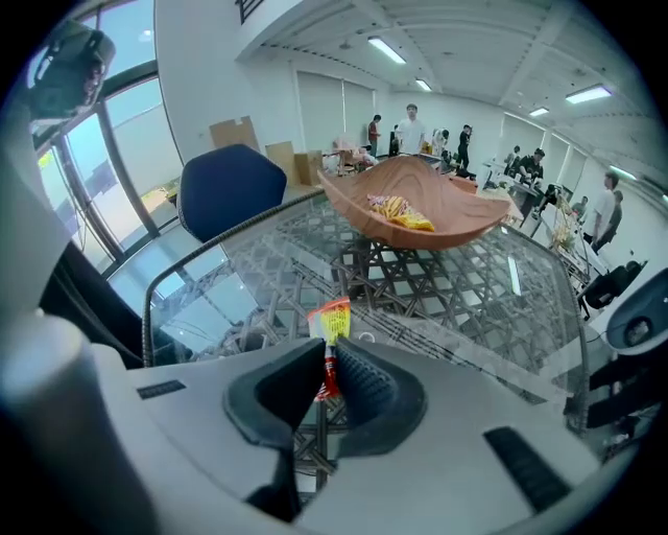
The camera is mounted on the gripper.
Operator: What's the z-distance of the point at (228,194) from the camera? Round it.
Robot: Approximately 53 cm
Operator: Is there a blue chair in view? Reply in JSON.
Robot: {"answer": "yes"}
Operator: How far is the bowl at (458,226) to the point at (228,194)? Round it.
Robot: Approximately 72 cm
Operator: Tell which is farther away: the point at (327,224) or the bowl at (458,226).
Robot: The point at (327,224)
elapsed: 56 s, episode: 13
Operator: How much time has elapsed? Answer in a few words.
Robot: 56 seconds
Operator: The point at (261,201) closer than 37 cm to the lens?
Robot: Nope
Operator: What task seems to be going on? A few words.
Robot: Picking up a small snack packet
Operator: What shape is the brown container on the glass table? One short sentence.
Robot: It is a wide, shallow bowl shape with a wavy rim.
